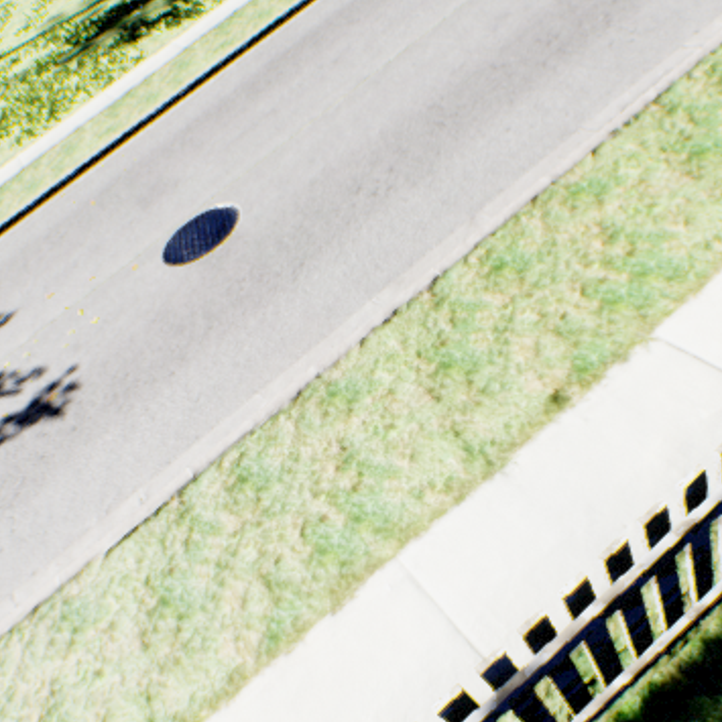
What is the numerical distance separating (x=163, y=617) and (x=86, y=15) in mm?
23759

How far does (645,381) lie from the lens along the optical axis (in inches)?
160

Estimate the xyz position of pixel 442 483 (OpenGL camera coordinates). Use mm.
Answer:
(546, -823, -4192)

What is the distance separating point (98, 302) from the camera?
863 cm

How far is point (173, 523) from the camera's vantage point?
5058 millimetres

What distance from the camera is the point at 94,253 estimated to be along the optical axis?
32.1ft

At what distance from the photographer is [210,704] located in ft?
12.4

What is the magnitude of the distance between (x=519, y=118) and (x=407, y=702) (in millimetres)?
5986

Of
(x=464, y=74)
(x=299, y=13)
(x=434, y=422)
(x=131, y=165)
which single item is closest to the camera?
(x=434, y=422)

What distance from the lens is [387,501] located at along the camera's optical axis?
169 inches

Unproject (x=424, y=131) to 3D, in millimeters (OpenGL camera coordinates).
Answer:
(755, 2531, -7911)

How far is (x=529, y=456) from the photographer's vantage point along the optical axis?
4044 mm

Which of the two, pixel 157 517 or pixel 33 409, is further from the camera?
pixel 33 409

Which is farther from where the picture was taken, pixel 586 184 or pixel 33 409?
pixel 33 409

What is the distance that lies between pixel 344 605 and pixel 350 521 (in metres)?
0.60

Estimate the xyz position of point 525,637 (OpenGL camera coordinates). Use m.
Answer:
(0.58, -0.96, -2.10)

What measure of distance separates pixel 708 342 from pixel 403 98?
19.1 ft

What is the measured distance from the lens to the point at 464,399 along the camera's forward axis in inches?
182

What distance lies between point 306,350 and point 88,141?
9.34 metres

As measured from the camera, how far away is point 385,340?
215 inches

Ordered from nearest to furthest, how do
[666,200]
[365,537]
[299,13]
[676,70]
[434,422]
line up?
[365,537] → [434,422] → [666,200] → [676,70] → [299,13]

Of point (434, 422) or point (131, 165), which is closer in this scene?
point (434, 422)

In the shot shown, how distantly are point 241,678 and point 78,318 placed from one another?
236 inches
